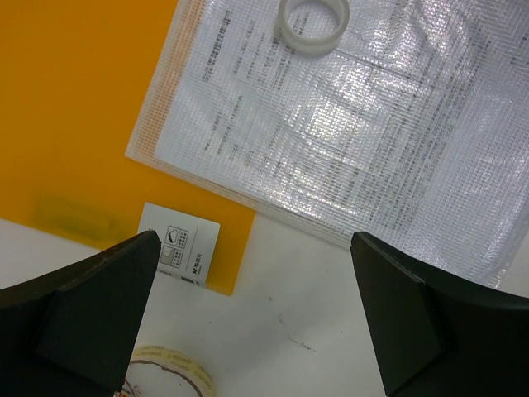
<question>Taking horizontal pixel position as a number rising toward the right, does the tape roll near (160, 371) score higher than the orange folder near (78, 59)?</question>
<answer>Yes</answer>
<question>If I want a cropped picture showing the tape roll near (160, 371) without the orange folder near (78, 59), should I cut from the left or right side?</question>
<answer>Left</answer>
